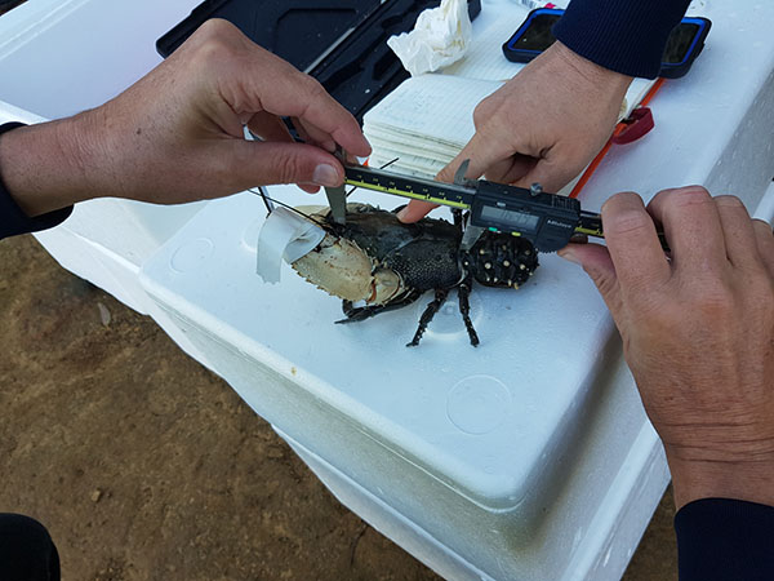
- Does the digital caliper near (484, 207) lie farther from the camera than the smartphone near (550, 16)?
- no
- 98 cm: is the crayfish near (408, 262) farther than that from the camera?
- no
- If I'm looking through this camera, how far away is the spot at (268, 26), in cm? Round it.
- From the viewpoint of this photo, the spot at (268, 26) is 83 cm away.
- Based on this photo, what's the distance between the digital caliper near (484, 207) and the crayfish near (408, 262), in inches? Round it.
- From the digital caliper near (484, 207) to the crayfish near (408, 262) it is 3 in.
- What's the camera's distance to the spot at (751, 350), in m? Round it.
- The distance between the lens and the spot at (751, 350) is 0.45 m.
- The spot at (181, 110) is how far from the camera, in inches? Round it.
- The estimated depth of the spot at (181, 110) from the camera is 20 in.
